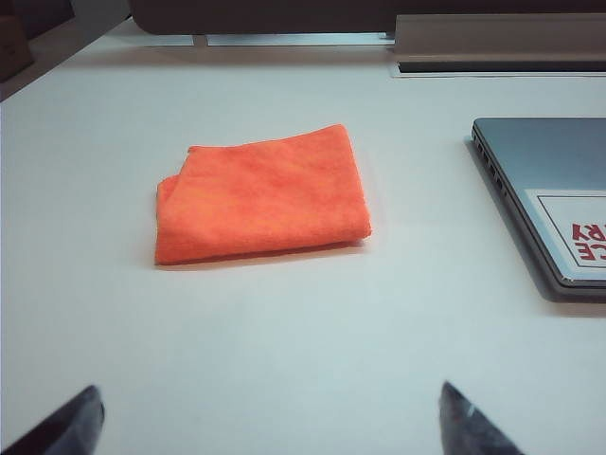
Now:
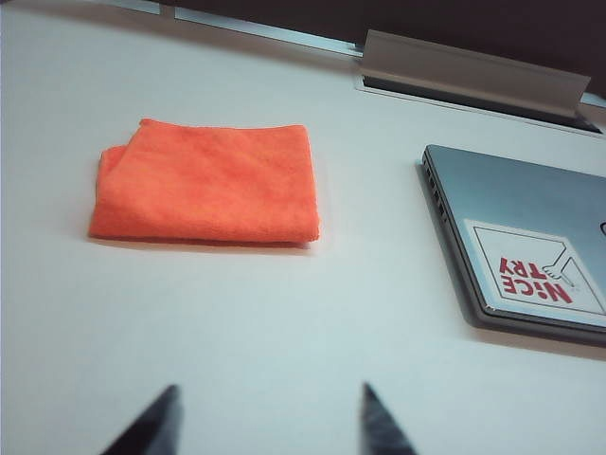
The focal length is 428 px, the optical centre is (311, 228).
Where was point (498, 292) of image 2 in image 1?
[574, 261]
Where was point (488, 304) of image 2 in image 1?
[564, 276]
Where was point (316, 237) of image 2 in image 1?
[369, 232]
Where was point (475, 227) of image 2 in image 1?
[540, 197]
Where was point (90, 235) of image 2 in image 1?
[156, 263]
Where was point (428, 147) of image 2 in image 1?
[476, 121]
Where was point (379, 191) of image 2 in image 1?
[429, 176]
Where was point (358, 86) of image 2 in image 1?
[394, 74]
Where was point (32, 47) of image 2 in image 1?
[85, 100]
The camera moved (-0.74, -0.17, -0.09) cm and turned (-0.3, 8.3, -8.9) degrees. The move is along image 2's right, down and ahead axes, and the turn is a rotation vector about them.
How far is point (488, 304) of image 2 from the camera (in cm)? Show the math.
Match in image 1: (564, 276)
Lens distortion: small
With the camera's turn undone = (564, 276) rotated by (0.3, -8.3, 8.9) degrees = (477, 302)
Shift in x = 477 − 488 = -11 px
Pixels from centre = 477 − 311 = 166 px
Depth = (focal length × move right − pixels from centre × move ahead) / shift = (428 × (-0.74) − 166 × (-0.09)) / (-11) = (-316.72 − (-14.94)) / (-11) = -301.78 / (-11) = 27.4 cm
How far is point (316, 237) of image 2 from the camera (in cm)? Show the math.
Match in image 1: (369, 232)
Lens distortion: small
With the camera's turn undone = (369, 232) rotated by (0.3, -8.3, 8.9) degrees = (306, 234)
Shift in x = 306 − 316 = -10 px
Pixels from centre = 306 − 311 = -5 px
Depth = (focal length × move right − pixels from centre × move ahead) / shift = (428 × (-0.74) − (-5) × (-0.09)) / (-10) = (-316.72 − 0.45) / (-10) = -317.17 / (-10) = 31.7 cm
